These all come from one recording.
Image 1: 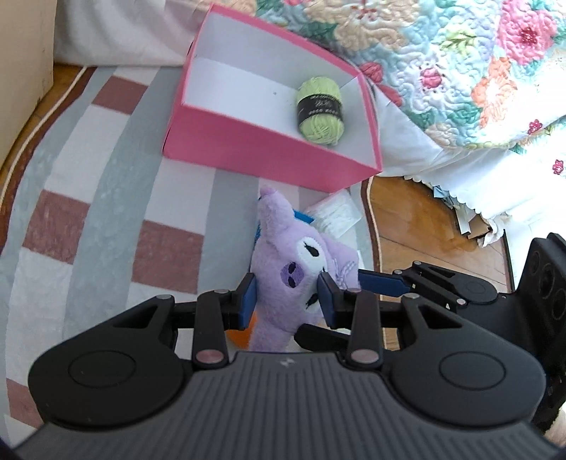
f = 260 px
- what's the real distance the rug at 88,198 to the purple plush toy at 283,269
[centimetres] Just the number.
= 22.7
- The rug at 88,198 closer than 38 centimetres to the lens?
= Yep
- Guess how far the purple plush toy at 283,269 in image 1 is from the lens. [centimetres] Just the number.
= 14.2
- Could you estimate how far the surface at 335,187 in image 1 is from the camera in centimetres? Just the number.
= 41.0
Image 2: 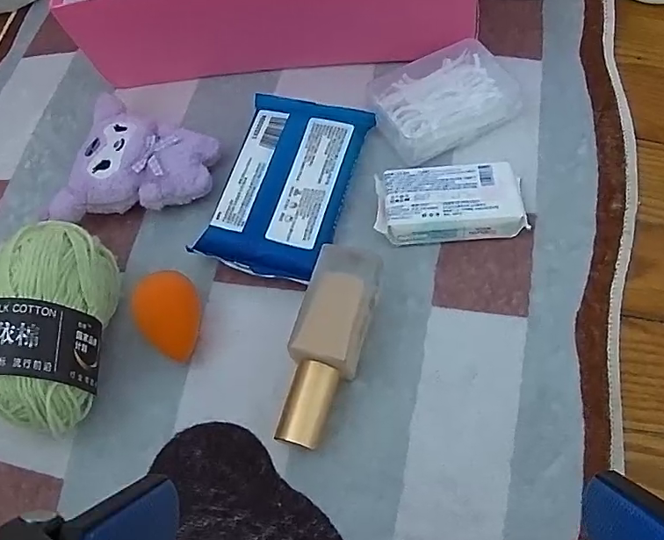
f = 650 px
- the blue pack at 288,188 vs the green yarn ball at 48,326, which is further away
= blue pack
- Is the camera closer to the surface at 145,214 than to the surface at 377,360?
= Nope
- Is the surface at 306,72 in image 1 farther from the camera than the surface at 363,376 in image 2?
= Yep
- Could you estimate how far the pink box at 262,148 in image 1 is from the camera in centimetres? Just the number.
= 29.2
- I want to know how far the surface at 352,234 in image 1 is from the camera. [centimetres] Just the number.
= 43.1
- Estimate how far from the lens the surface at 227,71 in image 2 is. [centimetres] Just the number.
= 46.5
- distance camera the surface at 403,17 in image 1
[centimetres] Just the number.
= 27.2
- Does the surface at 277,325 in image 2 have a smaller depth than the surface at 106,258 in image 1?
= Nope
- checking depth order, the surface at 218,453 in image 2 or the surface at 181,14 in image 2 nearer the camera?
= surface at 218,453 in image 2
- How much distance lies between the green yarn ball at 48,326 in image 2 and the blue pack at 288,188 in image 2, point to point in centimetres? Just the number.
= 16.3
